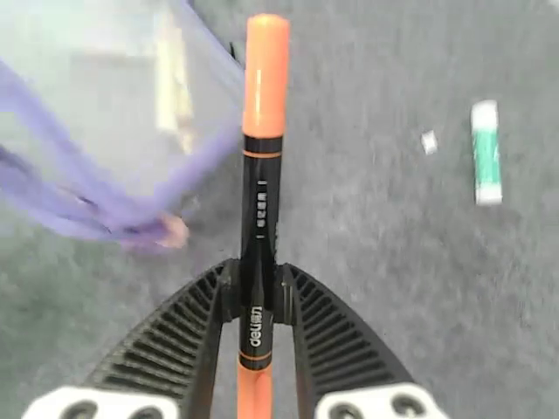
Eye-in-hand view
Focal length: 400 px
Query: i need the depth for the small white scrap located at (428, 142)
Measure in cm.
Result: approximately 34.3 cm
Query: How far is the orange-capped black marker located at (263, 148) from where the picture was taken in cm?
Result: approximately 11.7 cm
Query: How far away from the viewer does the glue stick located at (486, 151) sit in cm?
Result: approximately 32.8 cm
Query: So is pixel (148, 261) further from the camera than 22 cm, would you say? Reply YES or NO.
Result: YES
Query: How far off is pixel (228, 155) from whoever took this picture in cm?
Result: approximately 32.5 cm
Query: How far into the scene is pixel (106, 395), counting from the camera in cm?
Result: approximately 7.5 cm
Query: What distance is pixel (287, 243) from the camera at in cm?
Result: approximately 31.9 cm
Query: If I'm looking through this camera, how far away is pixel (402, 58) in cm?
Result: approximately 35.2 cm
